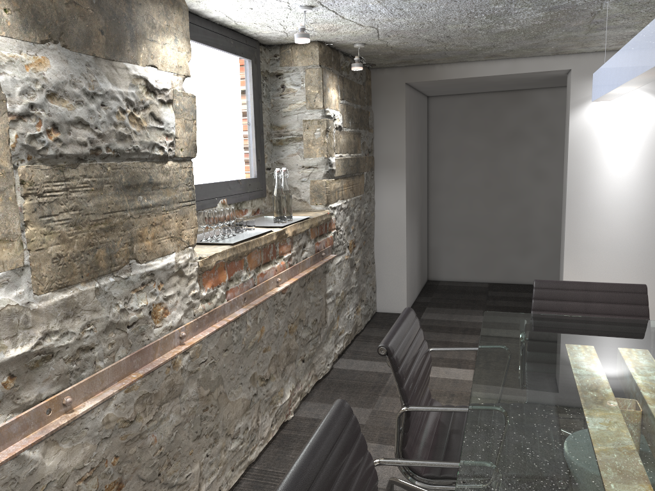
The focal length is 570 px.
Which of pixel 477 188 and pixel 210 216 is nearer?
pixel 210 216

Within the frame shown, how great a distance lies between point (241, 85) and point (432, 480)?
2457mm

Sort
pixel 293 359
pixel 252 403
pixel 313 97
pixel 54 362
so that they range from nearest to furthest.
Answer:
1. pixel 54 362
2. pixel 252 403
3. pixel 293 359
4. pixel 313 97

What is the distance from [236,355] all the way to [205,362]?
270 millimetres

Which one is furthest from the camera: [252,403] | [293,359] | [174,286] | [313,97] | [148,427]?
[313,97]

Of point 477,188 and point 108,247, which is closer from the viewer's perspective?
point 108,247

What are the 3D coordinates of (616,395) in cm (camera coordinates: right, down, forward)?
(87, 45, 170)

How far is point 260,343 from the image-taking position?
2752 millimetres

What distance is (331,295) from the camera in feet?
12.4

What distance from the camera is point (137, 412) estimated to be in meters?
1.84

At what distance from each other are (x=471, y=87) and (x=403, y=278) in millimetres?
1957

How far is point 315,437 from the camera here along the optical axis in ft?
4.08

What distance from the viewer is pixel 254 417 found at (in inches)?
105

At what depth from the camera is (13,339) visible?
54.1 inches

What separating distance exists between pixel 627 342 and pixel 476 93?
4.26m

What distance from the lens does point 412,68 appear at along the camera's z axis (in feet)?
15.6

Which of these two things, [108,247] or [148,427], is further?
[148,427]

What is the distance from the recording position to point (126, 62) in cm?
176

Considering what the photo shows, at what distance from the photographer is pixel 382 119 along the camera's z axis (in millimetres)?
4886

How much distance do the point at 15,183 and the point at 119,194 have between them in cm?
38

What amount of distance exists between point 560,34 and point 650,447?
2.96m

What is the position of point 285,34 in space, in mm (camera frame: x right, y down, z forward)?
(-247, -1247, 3347)

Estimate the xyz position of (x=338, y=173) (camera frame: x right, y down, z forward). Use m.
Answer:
(0.08, -0.50, 3.93)
